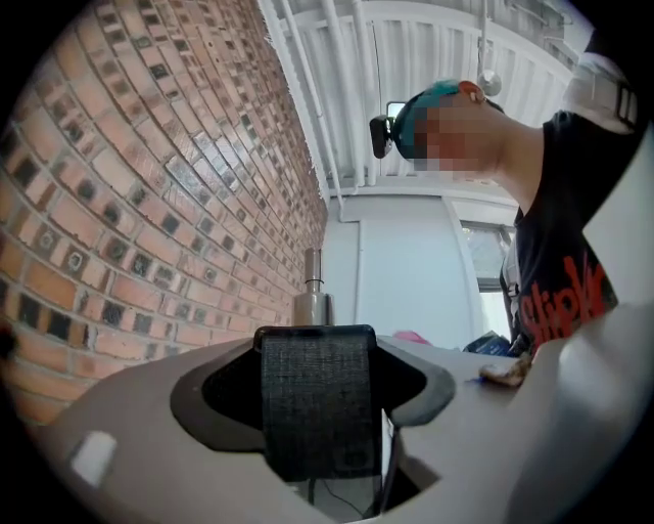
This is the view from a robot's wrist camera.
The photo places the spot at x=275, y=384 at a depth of 0.07 metres.
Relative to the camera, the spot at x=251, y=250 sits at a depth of 0.59 metres.
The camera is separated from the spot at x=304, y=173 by 1.03 metres.
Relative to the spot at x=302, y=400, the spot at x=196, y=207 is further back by 0.28 metres.
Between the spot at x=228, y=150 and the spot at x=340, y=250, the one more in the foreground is the spot at x=228, y=150.
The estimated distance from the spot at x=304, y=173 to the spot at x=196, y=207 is 0.86 metres.
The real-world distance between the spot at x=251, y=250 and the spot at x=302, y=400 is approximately 0.62 metres.
